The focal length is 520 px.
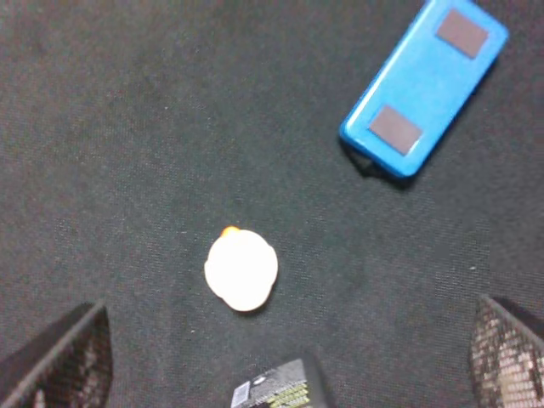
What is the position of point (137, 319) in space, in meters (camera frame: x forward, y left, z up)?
(0.344, 0.090, -0.075)

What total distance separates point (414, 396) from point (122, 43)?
0.30 m

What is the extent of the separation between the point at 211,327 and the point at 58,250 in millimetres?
113

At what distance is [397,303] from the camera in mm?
345

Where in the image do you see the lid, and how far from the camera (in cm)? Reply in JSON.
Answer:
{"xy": [242, 270], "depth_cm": 32.7}

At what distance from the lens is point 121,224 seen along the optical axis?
0.34 m

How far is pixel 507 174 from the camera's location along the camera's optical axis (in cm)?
34.4

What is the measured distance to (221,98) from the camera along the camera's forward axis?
0.34m

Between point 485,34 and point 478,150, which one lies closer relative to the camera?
point 485,34

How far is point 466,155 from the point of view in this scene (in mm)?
344

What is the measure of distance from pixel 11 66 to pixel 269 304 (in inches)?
9.07

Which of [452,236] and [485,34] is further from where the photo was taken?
[452,236]

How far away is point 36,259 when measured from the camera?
1.128 ft

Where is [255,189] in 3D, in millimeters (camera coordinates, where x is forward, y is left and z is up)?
(344, 12, 11)

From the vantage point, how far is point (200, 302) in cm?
34.4

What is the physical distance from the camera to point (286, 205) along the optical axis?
0.34m

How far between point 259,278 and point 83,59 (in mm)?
184
